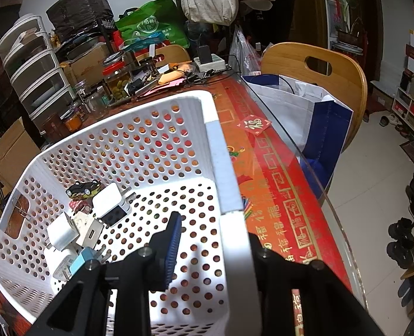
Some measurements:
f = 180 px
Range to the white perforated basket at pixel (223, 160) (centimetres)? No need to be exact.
About 10cm from the camera.
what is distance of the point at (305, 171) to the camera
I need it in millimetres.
Close to 231mm.
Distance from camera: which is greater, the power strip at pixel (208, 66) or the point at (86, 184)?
The farther one is the power strip at pixel (208, 66).
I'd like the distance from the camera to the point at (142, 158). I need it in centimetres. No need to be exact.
22cm from the camera.
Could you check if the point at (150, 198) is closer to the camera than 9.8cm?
no
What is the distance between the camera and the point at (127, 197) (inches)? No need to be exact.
That's 9in.
